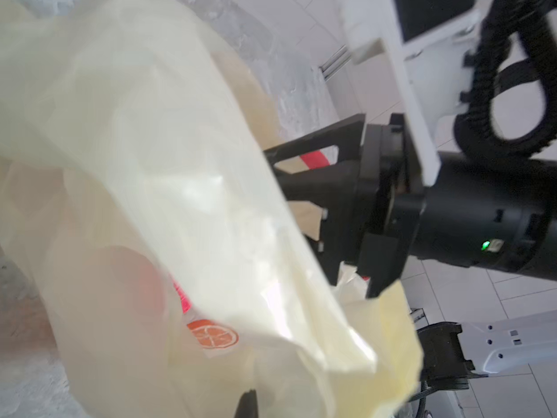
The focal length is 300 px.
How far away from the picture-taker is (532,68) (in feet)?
0.442

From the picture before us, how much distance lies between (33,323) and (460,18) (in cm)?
29.7

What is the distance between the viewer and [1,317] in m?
0.189

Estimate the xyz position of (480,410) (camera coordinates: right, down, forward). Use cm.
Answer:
(47.0, 44.1, 70.5)

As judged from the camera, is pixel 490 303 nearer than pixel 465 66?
No

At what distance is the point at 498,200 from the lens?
0.144 metres

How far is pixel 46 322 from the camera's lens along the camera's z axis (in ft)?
0.678

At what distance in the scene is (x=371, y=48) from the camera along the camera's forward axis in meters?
0.125

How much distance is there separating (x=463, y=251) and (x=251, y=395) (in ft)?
0.416

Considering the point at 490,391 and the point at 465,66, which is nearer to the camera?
the point at 465,66

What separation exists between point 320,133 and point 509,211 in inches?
3.73

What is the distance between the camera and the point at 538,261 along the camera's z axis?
144 millimetres

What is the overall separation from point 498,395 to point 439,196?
31.37 inches

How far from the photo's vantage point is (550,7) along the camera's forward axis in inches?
4.67

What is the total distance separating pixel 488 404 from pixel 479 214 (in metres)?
0.797

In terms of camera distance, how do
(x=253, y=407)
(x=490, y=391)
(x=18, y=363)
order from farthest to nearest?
1. (x=490, y=391)
2. (x=18, y=363)
3. (x=253, y=407)

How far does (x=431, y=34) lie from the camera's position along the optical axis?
12.3 centimetres

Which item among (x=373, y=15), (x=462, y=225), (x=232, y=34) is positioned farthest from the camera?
(x=232, y=34)

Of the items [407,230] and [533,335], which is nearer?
[407,230]

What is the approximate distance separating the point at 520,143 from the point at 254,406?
6.07 inches

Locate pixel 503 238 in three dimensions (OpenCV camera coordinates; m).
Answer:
(0.102, 0.013, 0.145)

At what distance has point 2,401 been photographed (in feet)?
0.565

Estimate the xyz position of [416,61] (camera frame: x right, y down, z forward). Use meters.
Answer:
(0.055, -0.055, 0.129)
